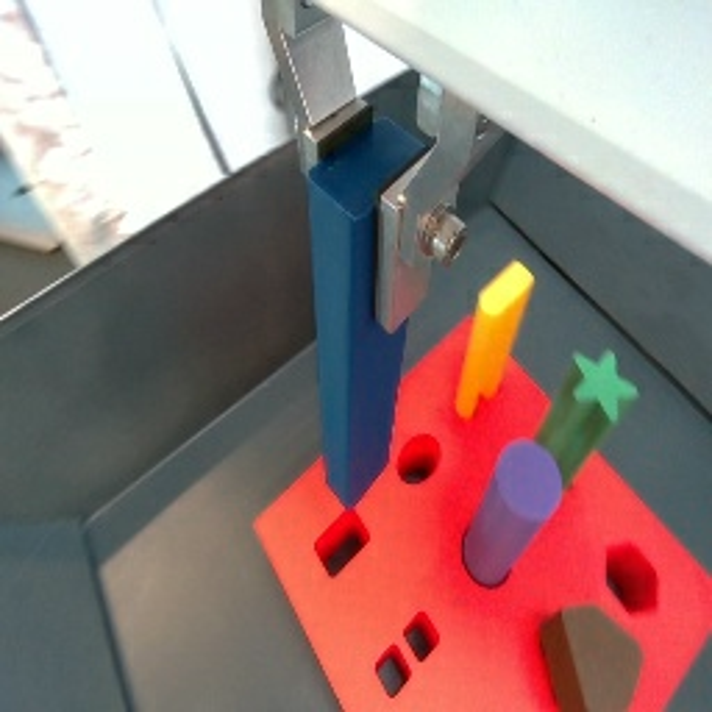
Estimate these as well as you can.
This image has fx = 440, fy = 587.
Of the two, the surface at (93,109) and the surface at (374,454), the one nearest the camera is the surface at (374,454).
